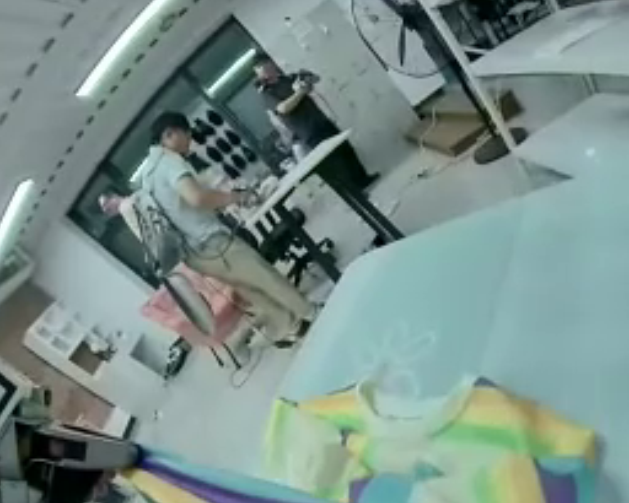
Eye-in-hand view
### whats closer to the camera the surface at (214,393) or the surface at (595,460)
The surface at (595,460)

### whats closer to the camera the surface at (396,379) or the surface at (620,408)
The surface at (620,408)

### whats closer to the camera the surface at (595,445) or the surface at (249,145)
The surface at (595,445)

